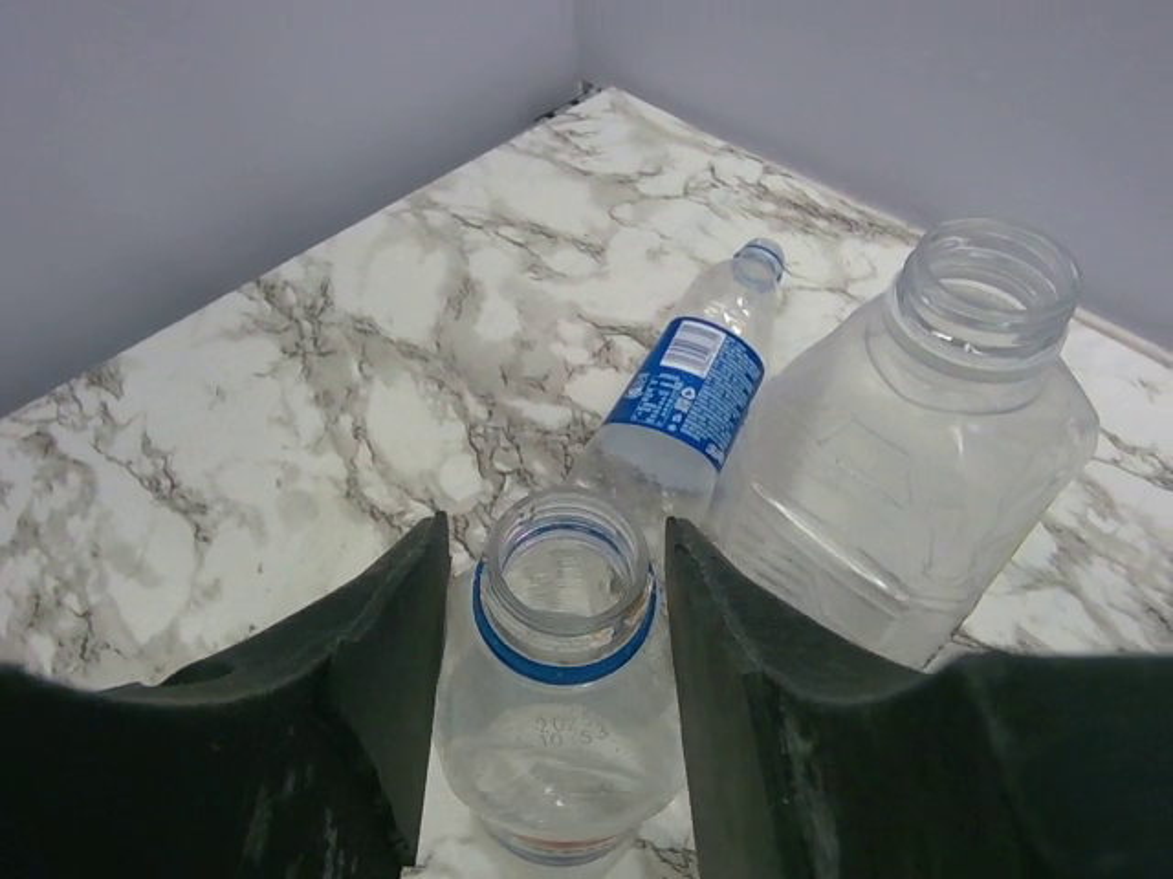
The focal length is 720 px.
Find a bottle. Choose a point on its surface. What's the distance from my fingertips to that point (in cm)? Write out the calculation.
Where the fingertips would meet: at (563, 539), depth ~ 14.9 cm
Bottle: at (902, 456), depth ~ 17.9 cm
Ahead = object depth - fingertip depth = 17.9 - 14.9 = 3.0 cm
Right of the fingertips ~ 8.3 cm
Down from the fingertips ~ -1.6 cm
Distance = sqrt(ahead**2 + right**2 + down**2) = sqrt(3.0**2 + 8.3**2 + (-1.6)**2) = 9.0 cm
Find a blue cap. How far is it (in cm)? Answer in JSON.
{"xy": [763, 248], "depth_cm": 43.5}
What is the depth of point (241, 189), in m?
0.515
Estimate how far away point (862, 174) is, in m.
0.528
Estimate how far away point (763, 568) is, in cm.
24.1
